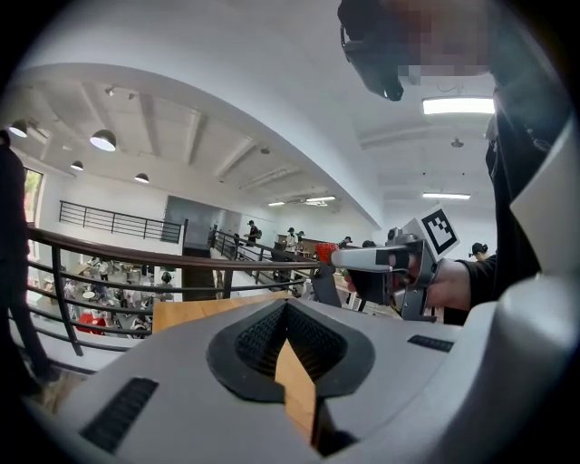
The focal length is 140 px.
The spot at pixel (379, 196) appears at a camera distance of 3.13 metres.
The distance between the camera and the spot at pixel (307, 251) comes out to 5.47 metres.
The spot at pixel (180, 143) has a depth from the camera of 2.91 metres.
Between the spot at pixel (381, 212) and the spot at pixel (345, 148), the more distant from the lens is the spot at pixel (381, 212).
The spot at pixel (379, 196) and the spot at pixel (381, 212) are 0.48 metres apart.
Weighing the spot at pixel (318, 144) against the spot at pixel (388, 217) for camera distance, the nearer is the spot at pixel (318, 144).
A straight line from the spot at pixel (307, 251) to the spot at pixel (345, 148) would be 4.23 metres long.
